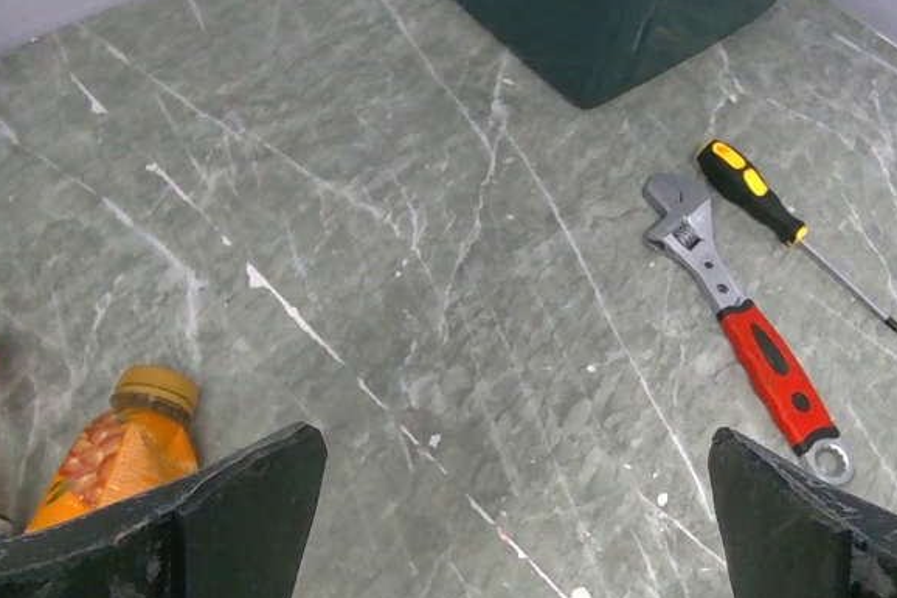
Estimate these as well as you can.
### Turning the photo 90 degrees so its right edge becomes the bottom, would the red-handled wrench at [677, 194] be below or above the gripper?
Below

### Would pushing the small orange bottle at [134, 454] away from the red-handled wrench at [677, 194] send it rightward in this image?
No

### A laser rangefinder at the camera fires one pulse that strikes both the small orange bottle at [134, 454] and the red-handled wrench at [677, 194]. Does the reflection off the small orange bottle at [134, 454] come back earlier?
Yes

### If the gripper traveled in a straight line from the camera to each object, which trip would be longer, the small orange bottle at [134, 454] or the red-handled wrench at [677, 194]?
The red-handled wrench

